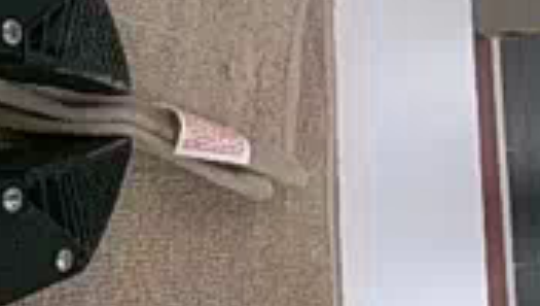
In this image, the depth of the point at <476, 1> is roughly 93 inches.
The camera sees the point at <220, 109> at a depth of 10 inches.
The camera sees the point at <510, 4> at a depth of 94 inches.
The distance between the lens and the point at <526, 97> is 133 inches.
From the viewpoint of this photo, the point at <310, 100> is 12 inches away.
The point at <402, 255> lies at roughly 15 inches from the camera.
